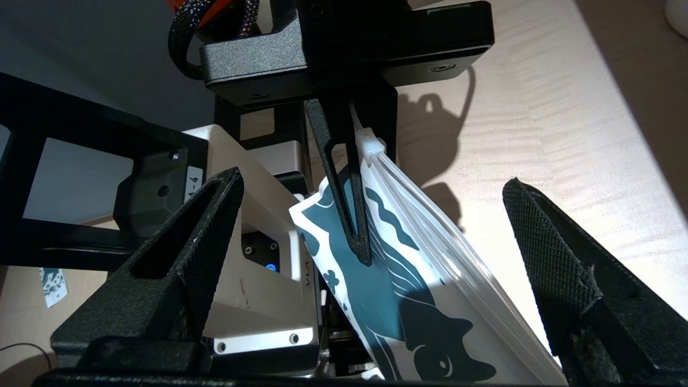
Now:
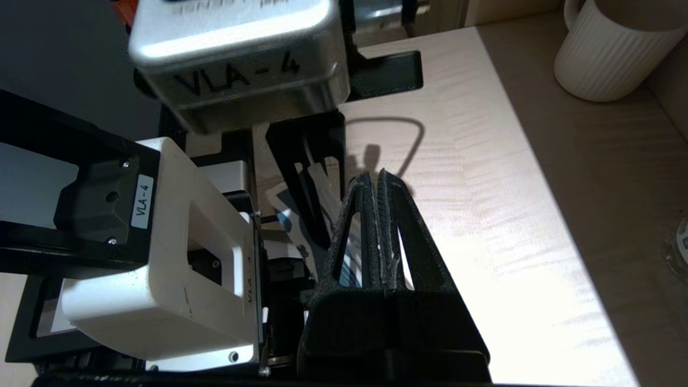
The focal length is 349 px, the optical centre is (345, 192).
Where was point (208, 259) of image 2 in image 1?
[266, 241]
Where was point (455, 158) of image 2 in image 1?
[531, 130]
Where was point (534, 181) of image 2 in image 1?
[634, 154]
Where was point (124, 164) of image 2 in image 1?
[174, 156]
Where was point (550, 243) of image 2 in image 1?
[655, 229]
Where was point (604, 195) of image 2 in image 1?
out of view
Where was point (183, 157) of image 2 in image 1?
[232, 143]
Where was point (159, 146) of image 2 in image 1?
[207, 135]
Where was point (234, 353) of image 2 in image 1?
[294, 335]
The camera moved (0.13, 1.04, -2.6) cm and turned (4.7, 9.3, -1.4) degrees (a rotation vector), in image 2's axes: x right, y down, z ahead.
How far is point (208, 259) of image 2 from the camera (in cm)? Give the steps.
Same point in image 1: (266, 241)
Lens distortion: small
Corrected for the turn = (266, 241) rotated by (-4.7, -9.3, 1.4) degrees = (200, 271)
Shift in y = 271 − 259 = 12 px
Pixels from centre = 271 − 192 = 79 px
Depth = (focal length × move down − pixels from centre × move ahead) / shift = (349 × 1.04 − 79 × (-2.6)) / 12 = (362.96 − (-205.4)) / 12 = 568.36 / 12 = 47.4 cm
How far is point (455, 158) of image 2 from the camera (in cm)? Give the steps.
Same point in image 1: (531, 130)
Lens distortion: small
Corrected for the turn = (531, 130) rotated by (-4.7, -9.3, 1.4) degrees = (463, 166)
Shift in x = 463 − 455 = 8 px, too small to triangulate
Estimated depth ≈ 37.9 cm
